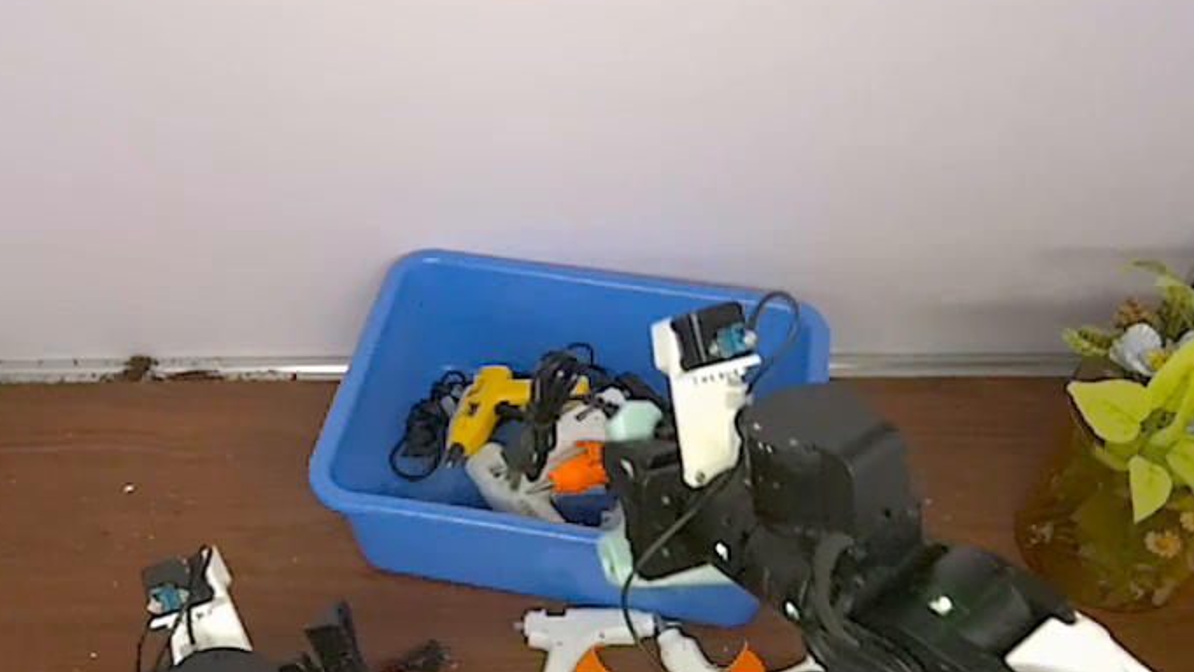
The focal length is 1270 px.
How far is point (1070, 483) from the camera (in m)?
1.13
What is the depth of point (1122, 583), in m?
1.05
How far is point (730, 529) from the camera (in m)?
0.65
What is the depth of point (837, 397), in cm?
58.2
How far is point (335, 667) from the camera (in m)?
0.77
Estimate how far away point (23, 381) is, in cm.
127.5
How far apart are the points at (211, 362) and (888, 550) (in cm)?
86.8
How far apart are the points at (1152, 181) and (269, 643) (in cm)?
86.8
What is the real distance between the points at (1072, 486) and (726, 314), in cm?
62.4
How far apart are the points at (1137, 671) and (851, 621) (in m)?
0.12
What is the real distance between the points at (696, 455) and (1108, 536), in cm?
56.1
